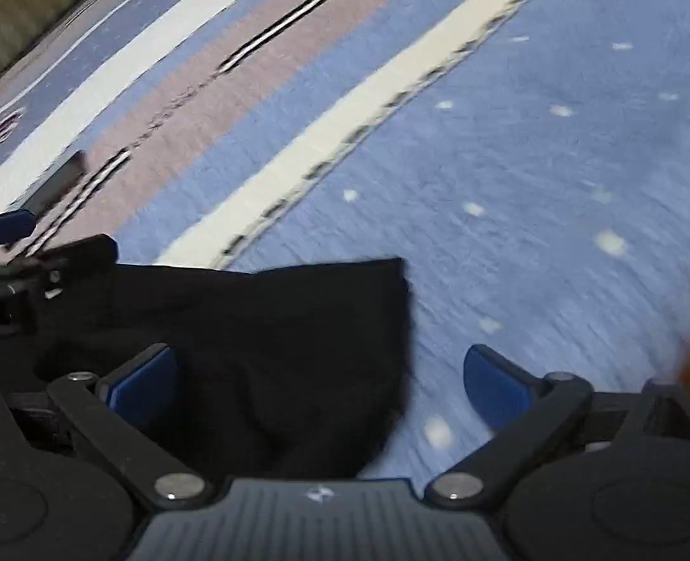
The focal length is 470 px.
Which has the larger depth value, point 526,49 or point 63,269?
Point 526,49
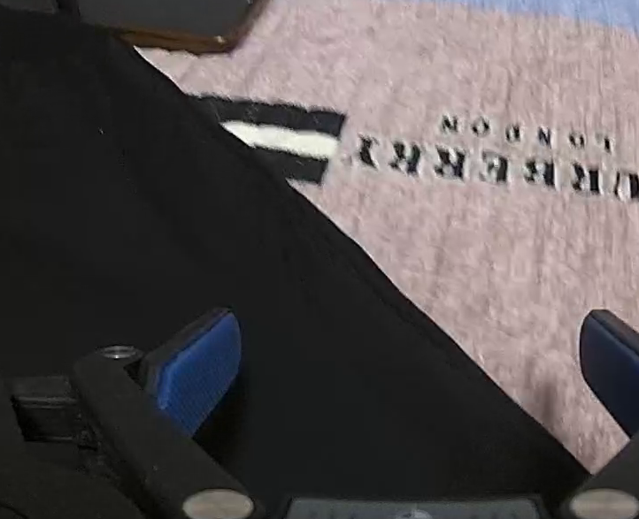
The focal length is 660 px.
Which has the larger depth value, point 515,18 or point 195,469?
Point 515,18
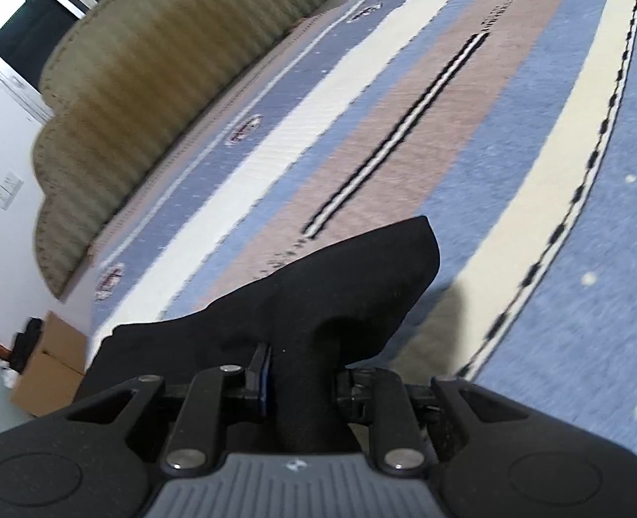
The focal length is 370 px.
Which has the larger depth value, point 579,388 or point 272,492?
Point 579,388
